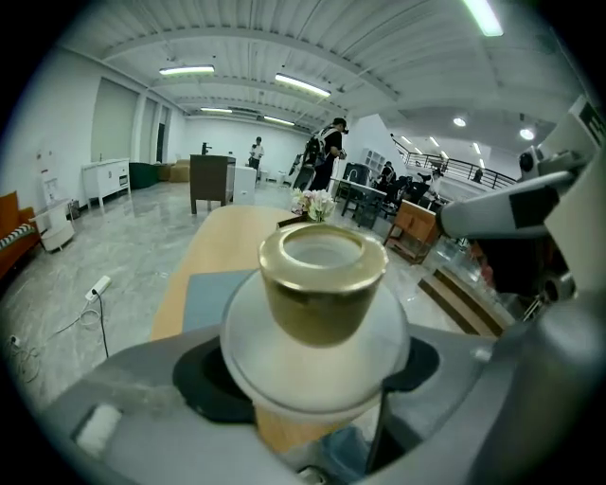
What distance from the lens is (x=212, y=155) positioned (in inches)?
49.36

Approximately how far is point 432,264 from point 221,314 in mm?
2589

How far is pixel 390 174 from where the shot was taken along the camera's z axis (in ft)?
11.264

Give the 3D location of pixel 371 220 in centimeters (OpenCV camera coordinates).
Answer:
(132.4, -51.1, 272.0)

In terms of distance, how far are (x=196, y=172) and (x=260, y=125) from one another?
13.682ft

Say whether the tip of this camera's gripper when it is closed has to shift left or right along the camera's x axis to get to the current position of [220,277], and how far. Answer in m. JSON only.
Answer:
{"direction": "left", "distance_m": 0.205}

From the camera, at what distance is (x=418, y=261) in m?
1.758

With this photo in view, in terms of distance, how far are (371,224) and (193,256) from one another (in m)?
2.923

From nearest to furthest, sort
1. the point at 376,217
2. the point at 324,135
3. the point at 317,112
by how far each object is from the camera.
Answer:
the point at 324,135 → the point at 376,217 → the point at 317,112

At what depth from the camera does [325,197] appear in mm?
480

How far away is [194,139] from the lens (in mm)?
3382

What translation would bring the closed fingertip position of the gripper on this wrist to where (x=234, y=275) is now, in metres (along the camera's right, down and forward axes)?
(-0.177, 0.017, 0.205)

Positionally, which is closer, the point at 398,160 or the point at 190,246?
the point at 190,246

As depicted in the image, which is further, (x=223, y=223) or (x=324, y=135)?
(x=324, y=135)

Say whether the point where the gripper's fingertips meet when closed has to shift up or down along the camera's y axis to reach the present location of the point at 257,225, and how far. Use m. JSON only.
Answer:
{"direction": "up", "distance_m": 0.139}

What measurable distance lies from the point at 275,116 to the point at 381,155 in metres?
3.556

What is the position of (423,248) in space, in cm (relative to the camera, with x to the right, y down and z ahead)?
(159.4, 4.2, 162.2)

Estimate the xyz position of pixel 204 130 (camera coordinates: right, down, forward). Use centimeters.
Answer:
(-333.1, -381.3, 336.9)

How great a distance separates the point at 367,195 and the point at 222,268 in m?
2.790

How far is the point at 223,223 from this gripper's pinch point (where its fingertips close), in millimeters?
592

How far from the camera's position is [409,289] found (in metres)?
1.257

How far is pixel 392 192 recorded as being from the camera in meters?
2.661

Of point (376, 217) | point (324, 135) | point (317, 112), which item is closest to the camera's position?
point (324, 135)

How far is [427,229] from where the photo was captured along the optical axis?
1.395m

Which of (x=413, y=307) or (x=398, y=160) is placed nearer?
(x=413, y=307)

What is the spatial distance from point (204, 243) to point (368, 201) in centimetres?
277.5

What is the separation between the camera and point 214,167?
4.357 ft
